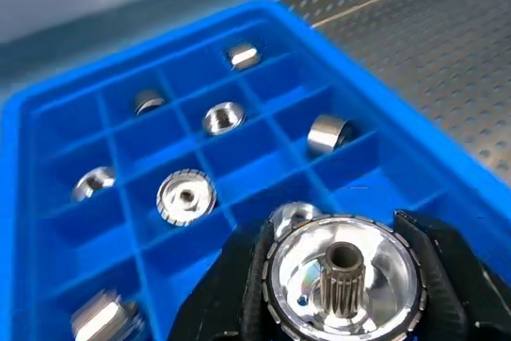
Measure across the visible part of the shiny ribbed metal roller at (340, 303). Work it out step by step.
True size ≈ 3.1 cm
Edges: (278, 323), (422, 279)
Size in pixels = √((422 - 278)² + (323 - 279)²) = 151 px
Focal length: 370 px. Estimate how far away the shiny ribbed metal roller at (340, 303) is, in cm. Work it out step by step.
Distance from the camera = focal length · true size / size in pixels = 370 · 3.1 / 151 = 7.6 cm
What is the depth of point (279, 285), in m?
0.079
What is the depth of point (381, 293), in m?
0.077
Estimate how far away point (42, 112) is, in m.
0.258
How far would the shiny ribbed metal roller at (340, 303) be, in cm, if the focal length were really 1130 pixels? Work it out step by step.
Distance from the camera = focal length · true size / size in pixels = 1130 · 3.1 / 151 = 23.2 cm
